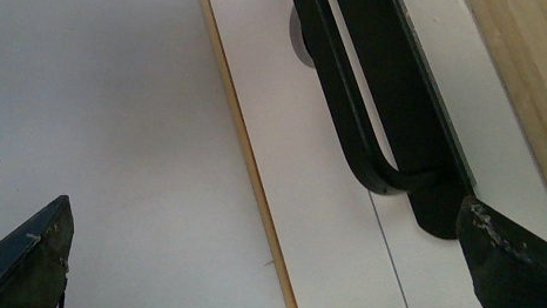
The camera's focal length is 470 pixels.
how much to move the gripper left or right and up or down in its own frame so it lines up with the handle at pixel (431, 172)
6.8 cm right, 3.5 cm down
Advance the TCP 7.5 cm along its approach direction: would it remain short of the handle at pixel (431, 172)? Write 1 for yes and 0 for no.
0
